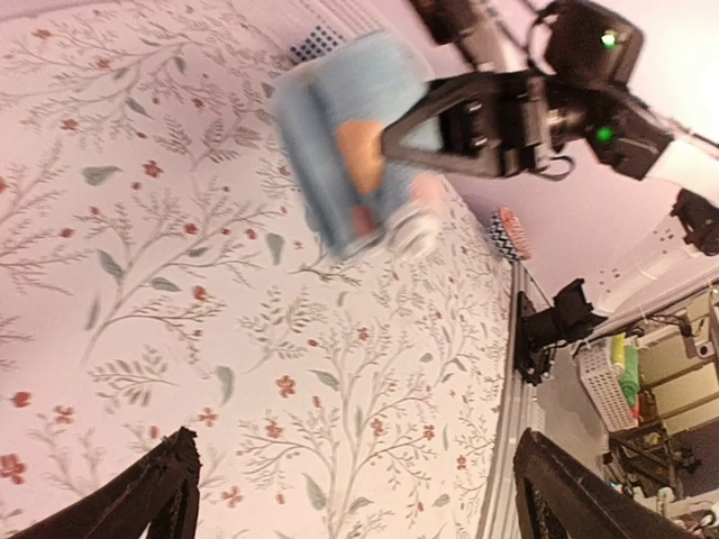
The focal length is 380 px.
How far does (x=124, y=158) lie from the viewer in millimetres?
255

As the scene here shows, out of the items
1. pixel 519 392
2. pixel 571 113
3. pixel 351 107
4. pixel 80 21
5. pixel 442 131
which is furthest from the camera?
pixel 519 392

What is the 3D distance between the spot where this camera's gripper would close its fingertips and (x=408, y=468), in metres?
0.262

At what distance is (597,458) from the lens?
2.225ft

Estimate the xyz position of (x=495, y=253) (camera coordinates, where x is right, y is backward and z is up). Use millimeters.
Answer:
(270, -708, 20)

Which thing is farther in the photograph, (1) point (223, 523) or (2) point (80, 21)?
(2) point (80, 21)

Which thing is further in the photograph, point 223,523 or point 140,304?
point 140,304

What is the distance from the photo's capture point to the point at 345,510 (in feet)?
0.826

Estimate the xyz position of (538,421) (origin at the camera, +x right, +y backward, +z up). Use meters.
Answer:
(0.293, -0.533, -0.254)

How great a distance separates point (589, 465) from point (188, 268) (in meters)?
0.828

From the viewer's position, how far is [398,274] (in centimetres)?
44.0

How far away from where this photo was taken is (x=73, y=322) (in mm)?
185

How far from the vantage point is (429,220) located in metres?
0.200

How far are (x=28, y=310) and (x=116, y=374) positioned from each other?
0.219ft

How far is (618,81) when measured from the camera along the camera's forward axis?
22.0 centimetres

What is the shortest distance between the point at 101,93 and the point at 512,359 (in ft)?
2.076

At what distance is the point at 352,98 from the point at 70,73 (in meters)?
0.267

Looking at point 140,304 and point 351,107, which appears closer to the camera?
point 351,107

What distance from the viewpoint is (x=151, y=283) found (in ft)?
0.766

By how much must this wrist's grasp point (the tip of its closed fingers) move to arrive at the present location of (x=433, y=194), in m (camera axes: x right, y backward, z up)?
(0.041, -0.109, 0.089)

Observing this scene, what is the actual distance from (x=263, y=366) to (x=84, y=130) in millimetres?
233

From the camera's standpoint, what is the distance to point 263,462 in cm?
23.1

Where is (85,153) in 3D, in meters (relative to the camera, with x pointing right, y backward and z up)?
(-0.204, -0.232, 0.083)

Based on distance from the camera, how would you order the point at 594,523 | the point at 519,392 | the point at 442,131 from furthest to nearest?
the point at 519,392, the point at 442,131, the point at 594,523

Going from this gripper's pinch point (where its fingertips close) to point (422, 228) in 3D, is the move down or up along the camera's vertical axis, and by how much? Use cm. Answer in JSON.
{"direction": "up", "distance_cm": 7.0}

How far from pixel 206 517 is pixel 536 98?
1.058 ft

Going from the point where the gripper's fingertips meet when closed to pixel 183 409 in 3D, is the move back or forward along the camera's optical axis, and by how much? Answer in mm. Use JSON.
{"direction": "forward", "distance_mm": 118}
